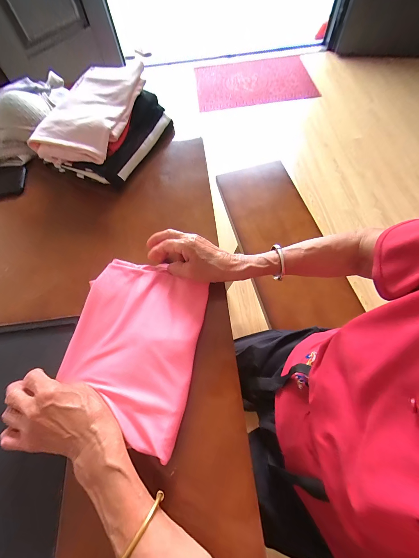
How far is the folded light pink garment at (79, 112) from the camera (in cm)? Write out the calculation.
Endpoints: (140, 60), (50, 163)
Real size ≈ 27.0 cm
Size in the image = √((140 − 50)² + (163 − 60)²) = 137 px
Focal length ≈ 240 px
Distance from the camera = focal length × real size / size in the image = 240 × 27.0 / 137 = 47.3 cm
